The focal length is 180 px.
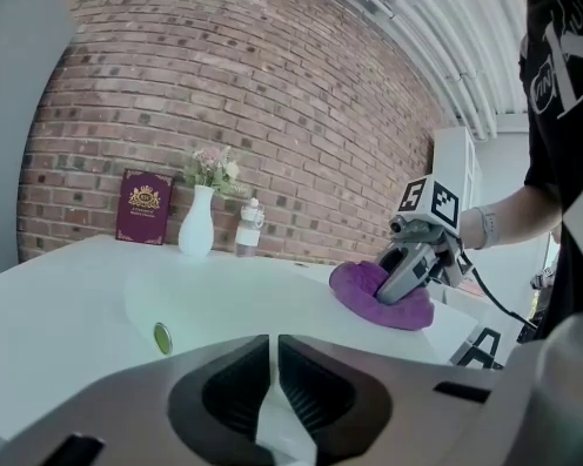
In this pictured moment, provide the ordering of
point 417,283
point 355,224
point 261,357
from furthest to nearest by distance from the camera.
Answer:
point 355,224
point 417,283
point 261,357

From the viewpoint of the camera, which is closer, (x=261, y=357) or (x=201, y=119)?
(x=261, y=357)

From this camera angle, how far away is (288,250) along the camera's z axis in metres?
0.76

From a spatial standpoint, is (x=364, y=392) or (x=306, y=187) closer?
(x=364, y=392)

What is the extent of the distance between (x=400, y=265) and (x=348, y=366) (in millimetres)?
205

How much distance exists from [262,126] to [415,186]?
0.59 meters

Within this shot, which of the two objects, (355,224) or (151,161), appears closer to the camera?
(151,161)

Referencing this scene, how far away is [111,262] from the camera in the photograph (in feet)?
0.87

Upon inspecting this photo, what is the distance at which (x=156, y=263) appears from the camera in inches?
13.48

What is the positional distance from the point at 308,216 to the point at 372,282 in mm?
570

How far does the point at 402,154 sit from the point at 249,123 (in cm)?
100.8

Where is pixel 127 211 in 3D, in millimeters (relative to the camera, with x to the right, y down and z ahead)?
(-493, -75, 411)

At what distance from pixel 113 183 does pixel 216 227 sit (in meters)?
0.39

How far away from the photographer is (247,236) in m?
0.58

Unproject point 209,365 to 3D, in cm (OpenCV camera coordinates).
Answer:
(-3.3, 5.6, 5.8)

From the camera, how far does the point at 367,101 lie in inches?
33.75

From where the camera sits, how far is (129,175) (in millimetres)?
402

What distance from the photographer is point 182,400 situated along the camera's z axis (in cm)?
3.3

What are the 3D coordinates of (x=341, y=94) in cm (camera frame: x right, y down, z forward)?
(26.2, -69.4, 77.1)

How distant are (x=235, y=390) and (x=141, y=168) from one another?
2.201 ft

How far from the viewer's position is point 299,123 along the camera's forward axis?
693mm

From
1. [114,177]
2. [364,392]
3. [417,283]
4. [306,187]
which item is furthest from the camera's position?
[306,187]

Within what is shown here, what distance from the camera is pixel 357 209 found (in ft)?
3.02
